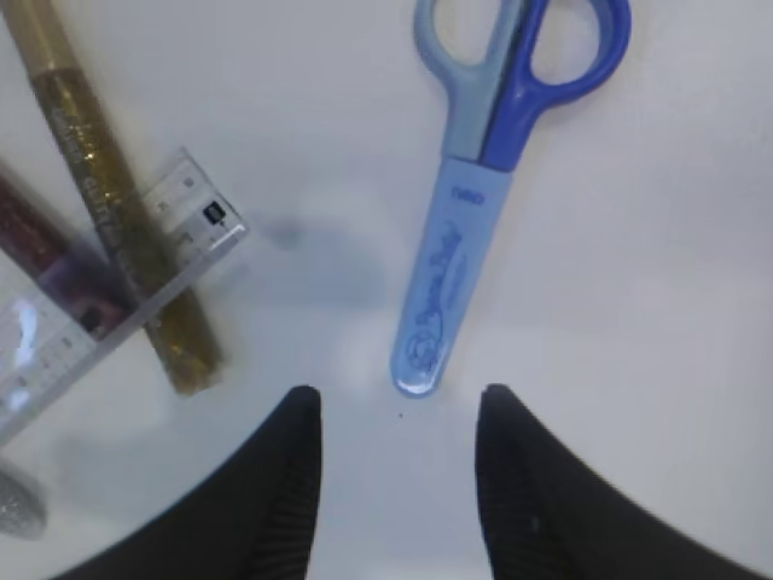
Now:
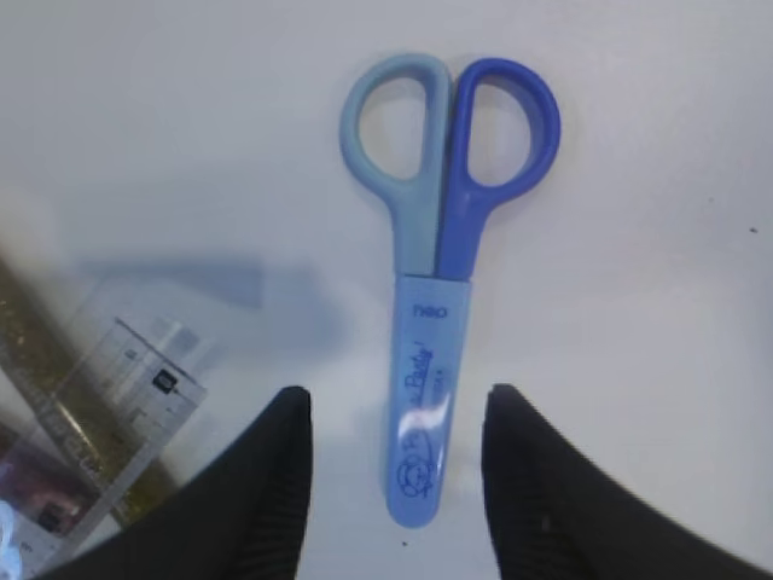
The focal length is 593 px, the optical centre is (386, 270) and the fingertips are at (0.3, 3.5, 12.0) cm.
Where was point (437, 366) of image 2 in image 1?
[463, 251]
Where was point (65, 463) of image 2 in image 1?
[113, 273]
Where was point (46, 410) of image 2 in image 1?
[105, 220]
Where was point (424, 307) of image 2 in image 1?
[462, 190]
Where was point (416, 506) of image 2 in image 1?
[417, 375]
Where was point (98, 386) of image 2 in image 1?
[156, 207]
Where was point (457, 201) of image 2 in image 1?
[513, 92]
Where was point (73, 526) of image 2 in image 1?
[108, 332]
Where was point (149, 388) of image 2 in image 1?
[199, 216]
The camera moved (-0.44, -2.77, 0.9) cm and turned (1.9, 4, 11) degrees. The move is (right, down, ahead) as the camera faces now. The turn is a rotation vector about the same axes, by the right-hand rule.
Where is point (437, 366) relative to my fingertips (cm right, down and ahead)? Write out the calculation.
In image 1: (463, 251)
Lens distortion: small
With the camera's turn undone = (463, 251) rotated by (-1.9, -4, -11) degrees = (418, 260)
Disparity in y = 260 - 366 = -106 px
Pixels from centre = 260 - 270 = -10 px
Depth = (focal length * move down - pixels from centre * move ahead) / disparity = (593 * (-2.77) - (-10) * 0.9) / (-106) = (-1642.61 - (-9)) / (-106) = -1633.61 / (-106) = 15.4 cm
Right of the camera = (x - centre x) * depth / focal length = (437 - 386) * 15.4 / 593 = 1.3 cm
Down from the camera = (y - centre y) * depth / focal length = (366 - 270) * 15.4 / 593 = 2.5 cm
Offset = (right, down, depth) - fingertips = (1.3, 2.5, 15.4) - (0.3, 3.5, 12.0) = (1.0, -1.0, 3.4) cm
Would closing now pinch that exact spot? no
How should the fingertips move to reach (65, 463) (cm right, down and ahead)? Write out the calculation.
In image 1: (113, 273)
Lens distortion: small
With the camera's turn undone = (113, 273) rotated by (-1.9, -4, -11) degrees = (68, 351)
Disparity in y = 351 - 463 = -112 px
Pixels from centre = 351 - 270 = 81 px
Depth = (focal length * move down - pixels from centre * move ahead) / disparity = (593 * (-2.77) - 81 * 0.9) / (-112) = (-1642.61 - 72.9) / (-112) = -1715.51 / (-112) = 15.3 cm
Right of the camera = (x - centre x) * depth / focal length = (65 - 386) * 15.3 / 593 = -8.3 cm
Down from the camera = (y - centre y) * depth / focal length = (463 - 270) * 15.3 / 593 = 5.0 cm
Offset = (right, down, depth) - fingertips = (-8.3, 5.0, 15.3) - (0.3, 3.5, 12.0) = (-8.6, 1.5, 3.3) cm
Would closing now pinch that exact spot? no
